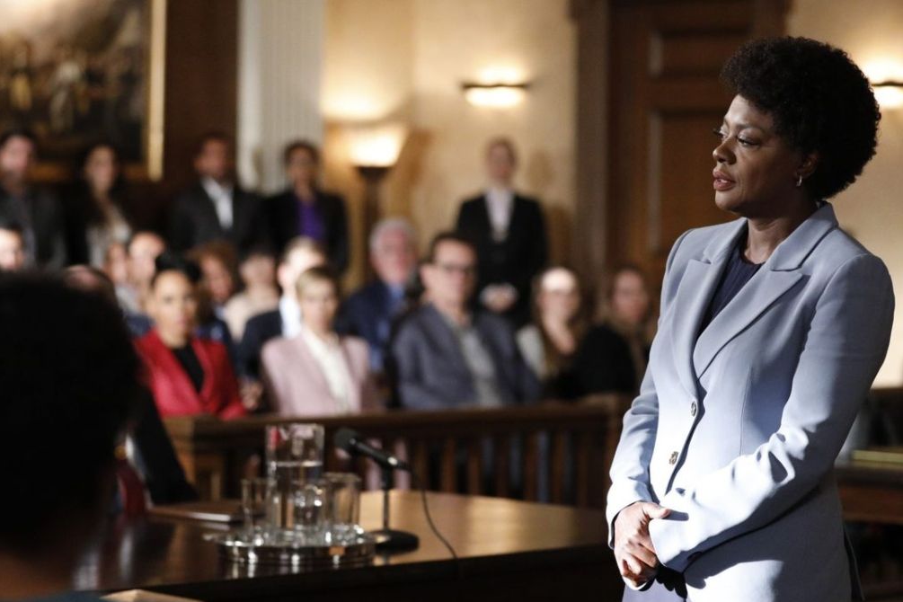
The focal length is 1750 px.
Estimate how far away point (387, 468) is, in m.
3.332
